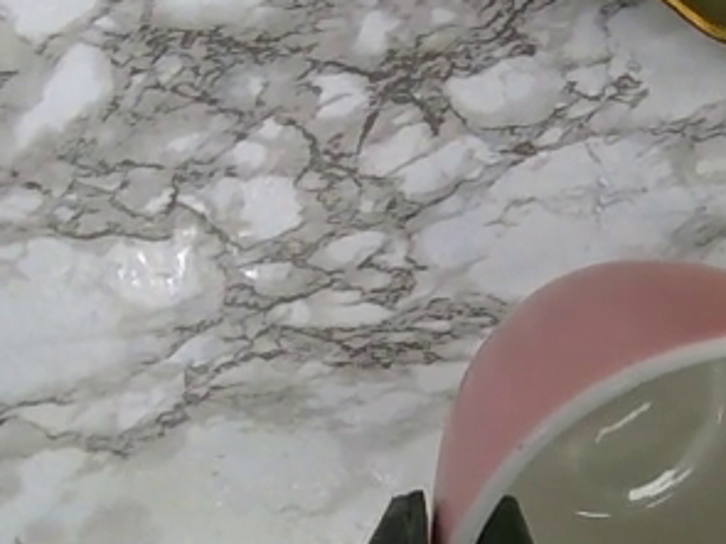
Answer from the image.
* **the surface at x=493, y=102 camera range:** 33.9 centimeters
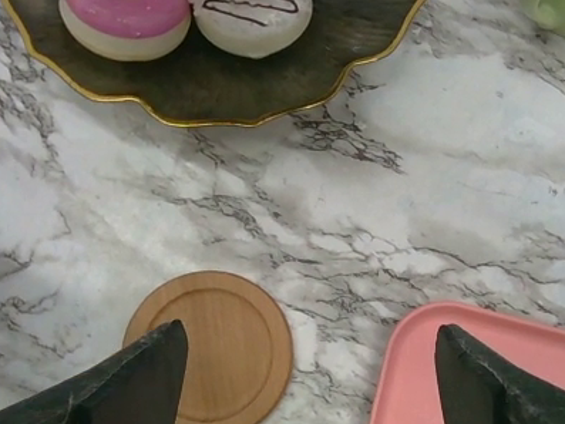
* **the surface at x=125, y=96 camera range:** 30.7 centimeters
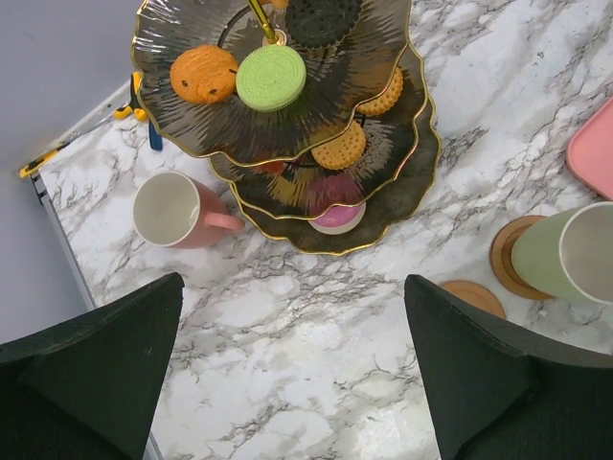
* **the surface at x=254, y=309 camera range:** 46.9 centimeters
